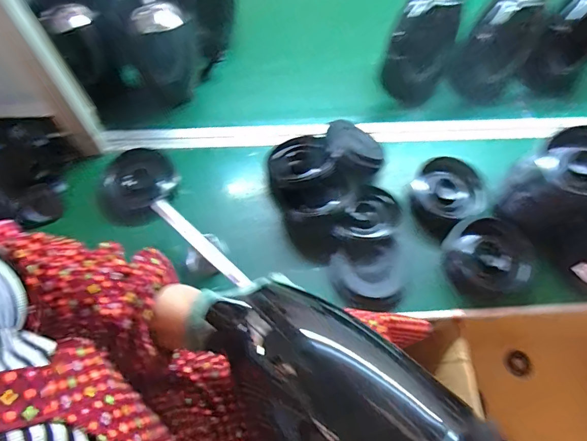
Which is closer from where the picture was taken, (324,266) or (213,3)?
(324,266)

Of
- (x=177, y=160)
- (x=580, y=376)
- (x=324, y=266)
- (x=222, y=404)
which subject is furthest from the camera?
(x=580, y=376)

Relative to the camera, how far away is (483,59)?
29.34 inches

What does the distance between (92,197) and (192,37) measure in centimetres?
34.7

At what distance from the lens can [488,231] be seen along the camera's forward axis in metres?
0.649

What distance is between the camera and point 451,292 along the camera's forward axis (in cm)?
64.4

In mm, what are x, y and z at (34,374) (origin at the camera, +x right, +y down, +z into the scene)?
(-164, 97, 251)

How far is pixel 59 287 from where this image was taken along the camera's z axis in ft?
1.165

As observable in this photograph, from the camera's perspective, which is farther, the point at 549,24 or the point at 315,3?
the point at 315,3

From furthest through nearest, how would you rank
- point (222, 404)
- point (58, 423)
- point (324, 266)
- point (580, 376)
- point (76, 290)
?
1. point (580, 376)
2. point (324, 266)
3. point (222, 404)
4. point (76, 290)
5. point (58, 423)

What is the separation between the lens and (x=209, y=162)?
733 mm

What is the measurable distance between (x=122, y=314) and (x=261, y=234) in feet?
1.128

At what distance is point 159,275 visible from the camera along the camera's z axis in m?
0.375

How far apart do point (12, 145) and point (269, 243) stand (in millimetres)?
478

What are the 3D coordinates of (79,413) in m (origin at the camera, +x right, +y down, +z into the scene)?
(-0.144, 0.131, 0.268)

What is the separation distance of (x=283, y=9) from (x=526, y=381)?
41.13 inches

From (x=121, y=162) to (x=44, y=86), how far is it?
16.6cm

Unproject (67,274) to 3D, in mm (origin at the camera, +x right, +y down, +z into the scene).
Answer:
(-209, 50, 368)

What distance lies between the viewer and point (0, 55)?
0.581m

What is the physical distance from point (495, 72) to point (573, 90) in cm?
18.9

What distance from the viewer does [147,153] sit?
712 mm

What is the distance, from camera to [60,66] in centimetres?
59.0

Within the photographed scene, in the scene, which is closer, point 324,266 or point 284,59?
point 324,266
